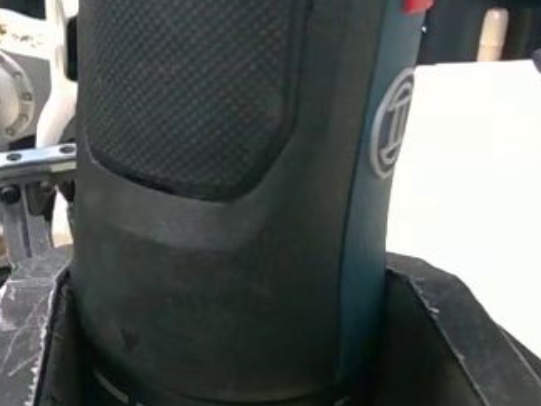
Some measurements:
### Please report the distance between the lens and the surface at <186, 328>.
2.7 inches

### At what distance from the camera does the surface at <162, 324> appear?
2.7 inches

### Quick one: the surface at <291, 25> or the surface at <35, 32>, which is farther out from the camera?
the surface at <35, 32>

